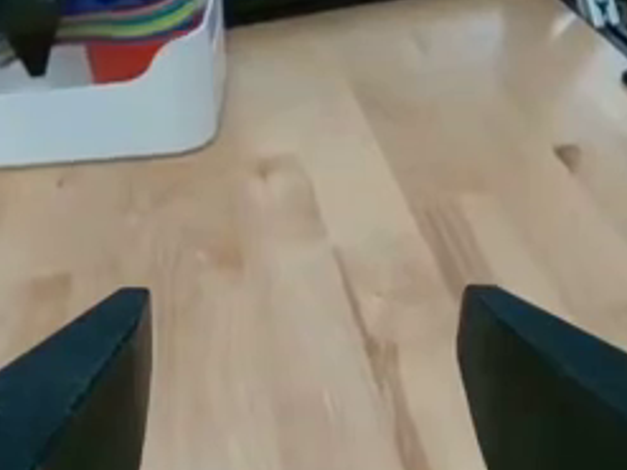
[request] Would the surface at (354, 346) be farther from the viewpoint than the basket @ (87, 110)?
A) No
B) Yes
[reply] A) No
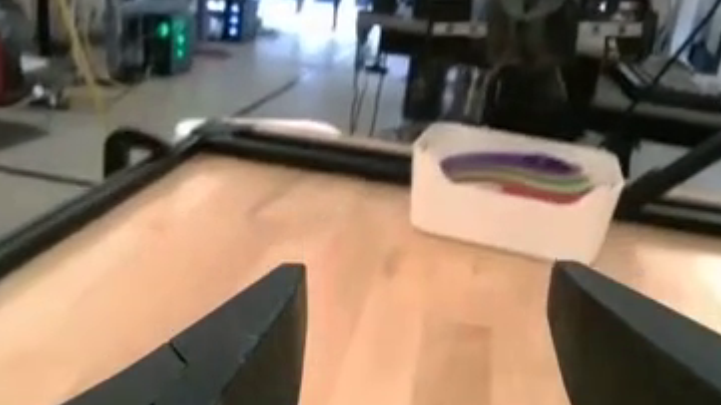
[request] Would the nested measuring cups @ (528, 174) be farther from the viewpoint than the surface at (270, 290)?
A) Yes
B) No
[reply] A) Yes
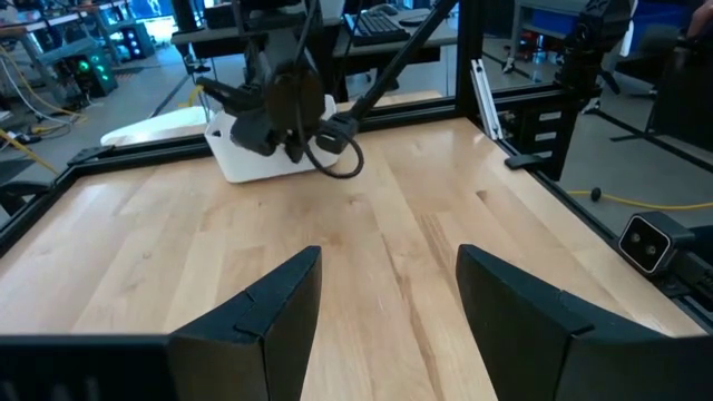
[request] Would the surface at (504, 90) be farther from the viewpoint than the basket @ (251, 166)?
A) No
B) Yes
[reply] B) Yes
